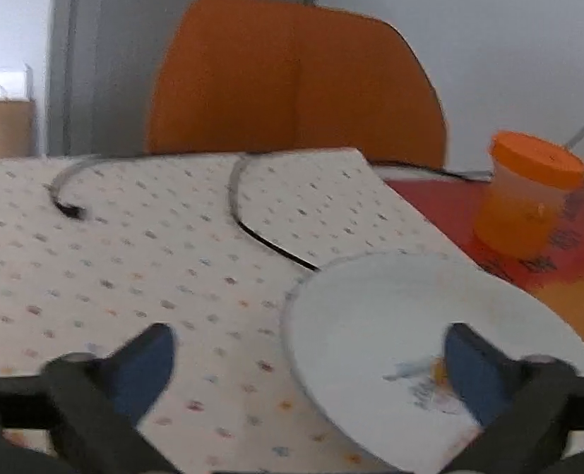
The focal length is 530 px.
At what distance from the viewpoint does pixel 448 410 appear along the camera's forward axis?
296 millimetres

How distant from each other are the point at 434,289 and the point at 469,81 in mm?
896

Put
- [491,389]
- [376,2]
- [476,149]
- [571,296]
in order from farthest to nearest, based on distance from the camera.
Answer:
[376,2] → [476,149] → [571,296] → [491,389]

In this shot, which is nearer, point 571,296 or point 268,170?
point 571,296

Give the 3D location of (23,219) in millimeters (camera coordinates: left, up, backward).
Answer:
(221, 12, -394)

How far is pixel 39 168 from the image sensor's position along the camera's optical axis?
47.1 centimetres

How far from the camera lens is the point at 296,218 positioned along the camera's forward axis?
0.474m

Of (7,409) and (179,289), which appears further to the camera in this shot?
(179,289)

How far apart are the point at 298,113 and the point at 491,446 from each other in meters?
0.763

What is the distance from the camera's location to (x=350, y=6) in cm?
152.0

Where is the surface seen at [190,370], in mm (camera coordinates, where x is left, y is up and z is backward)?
(59, -78, -296)

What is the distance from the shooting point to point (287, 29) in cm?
76.3

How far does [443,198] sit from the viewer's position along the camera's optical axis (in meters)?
0.596

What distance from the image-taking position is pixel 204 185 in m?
0.501

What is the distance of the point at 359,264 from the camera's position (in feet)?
1.193

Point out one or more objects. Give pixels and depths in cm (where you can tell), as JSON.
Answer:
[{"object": "orange chair", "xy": [296, 82], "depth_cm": 78.5}, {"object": "black cable", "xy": [267, 243]}, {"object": "plate", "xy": [374, 301], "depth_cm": 35.6}]

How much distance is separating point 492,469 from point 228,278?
326 millimetres

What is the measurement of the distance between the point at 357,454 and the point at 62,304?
20.7 centimetres
